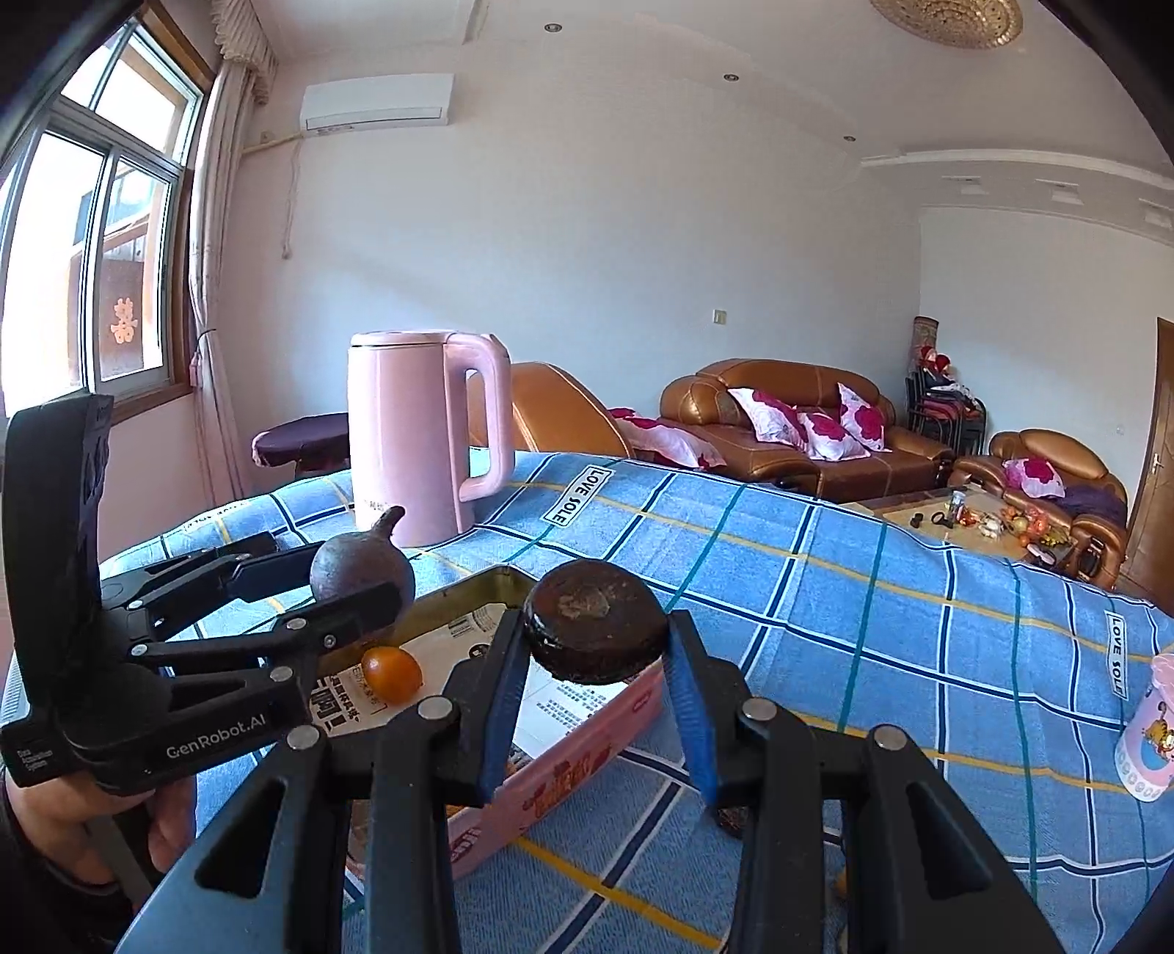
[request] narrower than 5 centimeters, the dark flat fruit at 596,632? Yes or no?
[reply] yes
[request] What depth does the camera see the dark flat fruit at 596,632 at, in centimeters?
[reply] Estimated at 10.5 centimeters.
